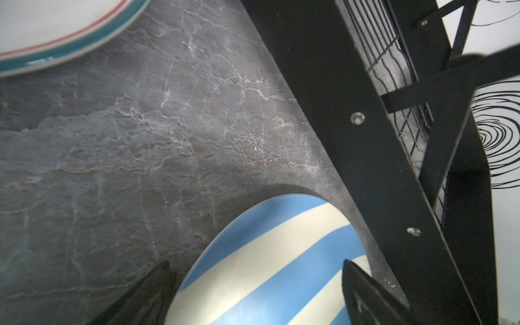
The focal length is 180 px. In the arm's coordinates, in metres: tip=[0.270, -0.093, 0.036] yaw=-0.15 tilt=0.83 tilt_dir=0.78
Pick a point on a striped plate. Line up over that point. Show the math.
Striped plate: at (264, 275)
Going straight down, the gripper lands at: (233, 256)
Error right in the picture: about 0.023 m
Error up in the picture: about -0.015 m
Picture right, in the arm's axes = (cos(yaw), sin(yaw)) = (cos(-0.15), sin(-0.15)) = (0.989, -0.149)
Picture up, in the arm's axes = (-sin(yaw), cos(yaw)) = (0.149, 0.989)
Move = error right * picture right + error up * picture up = 0.023 * (0.989, -0.149) + (-0.015) * (0.149, 0.989) = (0.021, -0.018) m
Goal = tip + move = (0.270, -0.093) + (0.021, -0.018) = (0.291, -0.111) m
Distance to move = sqrt(0.021^2 + (-0.018)^2) = 0.028 m
Lined up before moving (within 0.02 m)? 0.028 >= 0.02, so no
